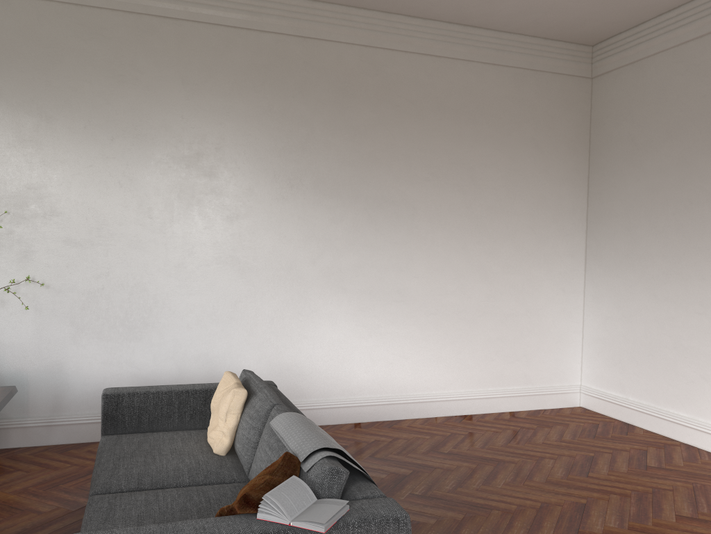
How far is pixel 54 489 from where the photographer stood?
419 cm

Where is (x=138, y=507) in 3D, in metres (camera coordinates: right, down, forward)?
(-1.05, 1.10, 2.98)

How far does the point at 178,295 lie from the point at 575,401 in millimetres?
4468

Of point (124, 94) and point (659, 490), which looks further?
point (124, 94)

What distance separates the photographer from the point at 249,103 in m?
5.59

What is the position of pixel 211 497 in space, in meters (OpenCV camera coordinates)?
(-0.73, 1.11, 3.14)

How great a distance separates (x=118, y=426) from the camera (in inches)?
169

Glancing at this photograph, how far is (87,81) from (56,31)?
439mm

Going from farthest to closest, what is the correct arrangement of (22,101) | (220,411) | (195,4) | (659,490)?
(195,4)
(22,101)
(659,490)
(220,411)

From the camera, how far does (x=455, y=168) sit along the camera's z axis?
631cm

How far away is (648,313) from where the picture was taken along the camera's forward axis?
19.8ft

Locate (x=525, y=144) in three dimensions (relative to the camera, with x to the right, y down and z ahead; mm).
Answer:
(1819, -1444, 6570)

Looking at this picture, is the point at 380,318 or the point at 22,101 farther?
the point at 380,318

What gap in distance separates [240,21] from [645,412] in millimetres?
5308

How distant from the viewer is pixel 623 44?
633 cm

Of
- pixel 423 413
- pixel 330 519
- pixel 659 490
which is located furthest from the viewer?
pixel 423 413

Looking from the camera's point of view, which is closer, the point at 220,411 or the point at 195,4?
the point at 220,411

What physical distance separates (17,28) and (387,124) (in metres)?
3.26

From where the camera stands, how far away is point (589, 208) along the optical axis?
6.83m

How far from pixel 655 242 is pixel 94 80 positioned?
17.4ft

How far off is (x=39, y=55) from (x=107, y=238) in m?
1.56

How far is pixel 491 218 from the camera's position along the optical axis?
21.2ft

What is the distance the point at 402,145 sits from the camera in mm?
6101
